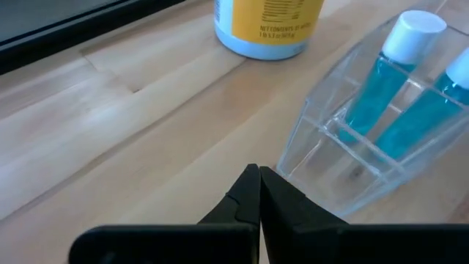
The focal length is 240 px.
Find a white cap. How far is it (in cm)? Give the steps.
Position in the image: (419, 26)
Opposite edges: (395, 23), (429, 49)
Size in the image = √((429 - 395)² + (49 - 23)²) = 43 px
True size ≈ 2.3 cm
Depth = focal length · true size / size in the image = 240 · 2.3 / 43 = 12.8 cm
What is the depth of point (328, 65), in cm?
24.8
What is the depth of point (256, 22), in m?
0.210
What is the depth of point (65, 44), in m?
0.235
